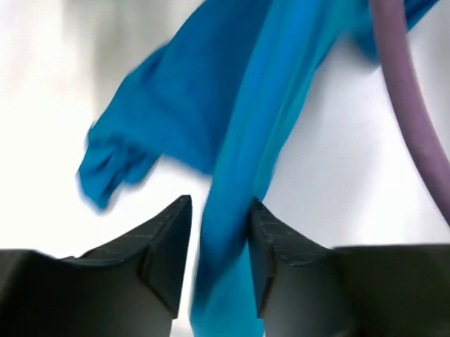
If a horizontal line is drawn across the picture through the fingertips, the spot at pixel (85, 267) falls below it.
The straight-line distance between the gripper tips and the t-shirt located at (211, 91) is 20.5 centimetres.
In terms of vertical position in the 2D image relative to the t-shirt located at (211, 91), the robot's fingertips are further down.
